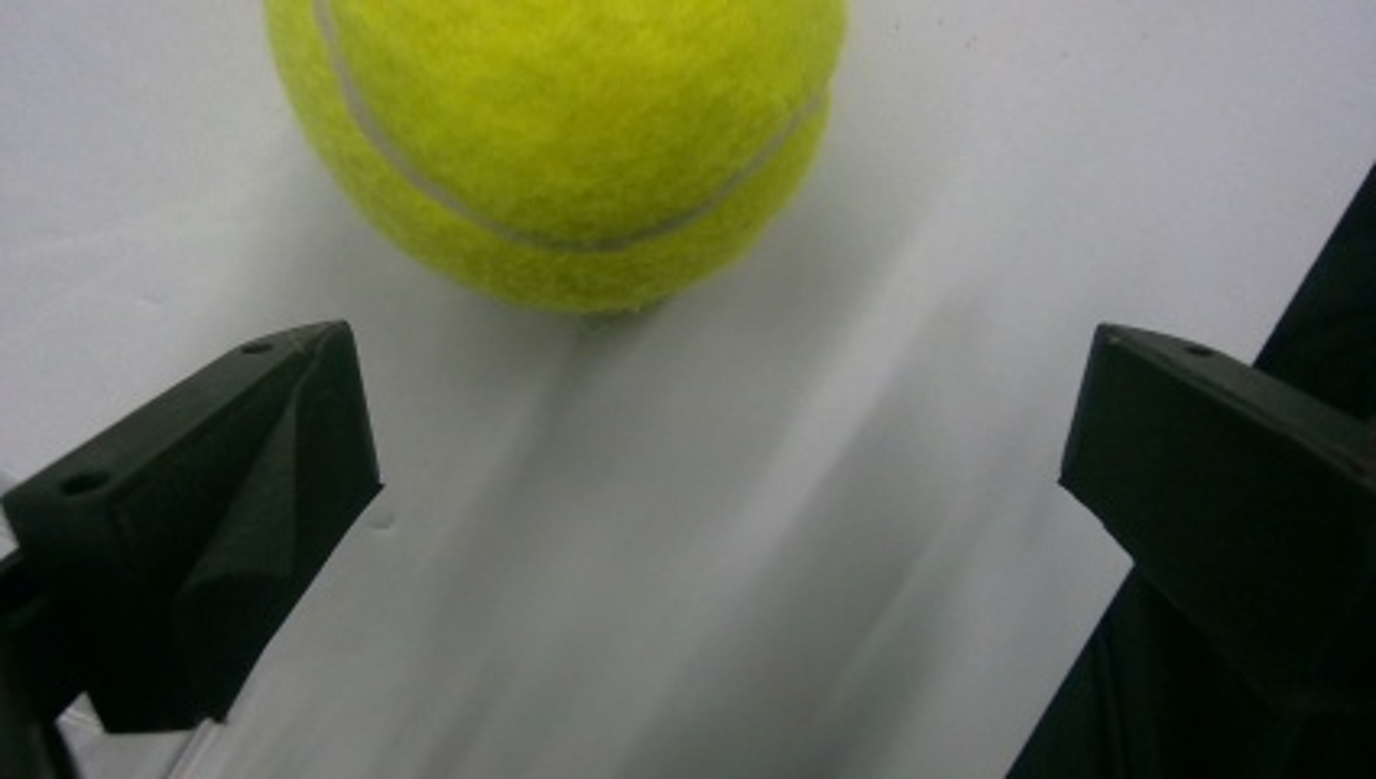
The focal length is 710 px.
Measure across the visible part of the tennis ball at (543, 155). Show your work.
True span: about 5.4 cm
Edges: (322, 155), (809, 155)
Apparent span = 809 - 322 = 487 px
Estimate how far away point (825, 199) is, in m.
0.121
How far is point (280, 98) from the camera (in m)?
0.121
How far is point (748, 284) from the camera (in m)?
0.121
